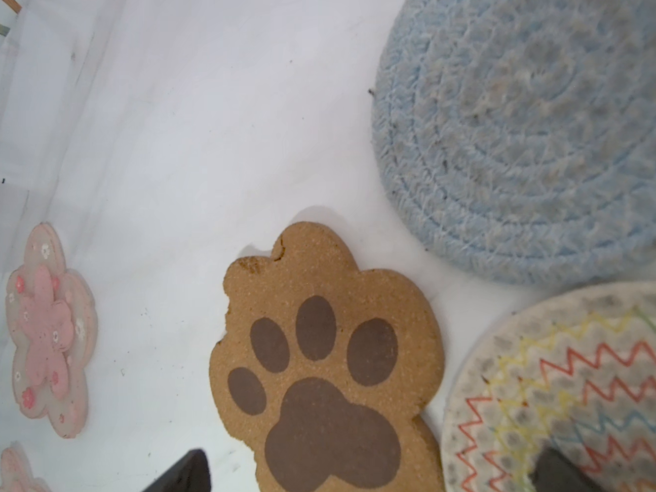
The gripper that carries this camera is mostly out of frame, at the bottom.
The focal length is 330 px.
Question: State the lateral offset of the paw-print coaster at pixel (327,396) with respect to the gripper tips.
Answer: left by 15 millimeters

Question: how far the paw crowd grey coaster at pixel (599,132) from gripper fingers
Answer: 106 millimeters

Question: How far ahead, along the approach direction, is the paw-print coaster at pixel (327,396) from the gripper fingers?
Answer: 38 millimeters

